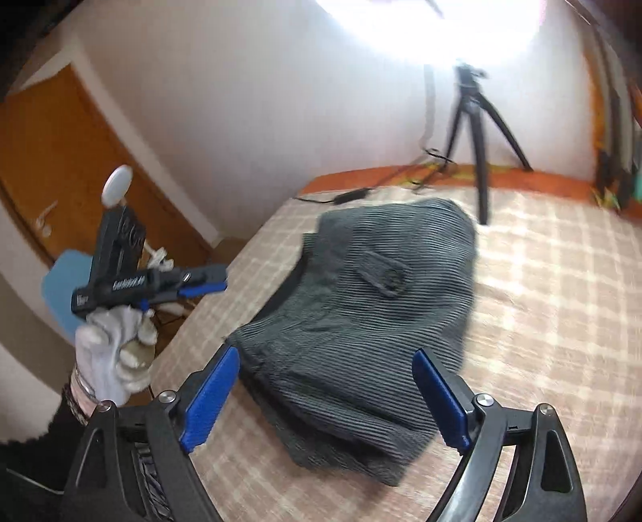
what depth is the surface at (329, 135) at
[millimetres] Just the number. 460
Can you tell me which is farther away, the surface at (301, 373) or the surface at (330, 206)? surface at (330, 206)
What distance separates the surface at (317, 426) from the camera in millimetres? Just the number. 159
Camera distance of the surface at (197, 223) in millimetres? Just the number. 1382
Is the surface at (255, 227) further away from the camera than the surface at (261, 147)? Yes
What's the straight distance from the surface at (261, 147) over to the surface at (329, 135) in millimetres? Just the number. 248
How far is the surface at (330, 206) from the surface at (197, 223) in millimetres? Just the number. 1255
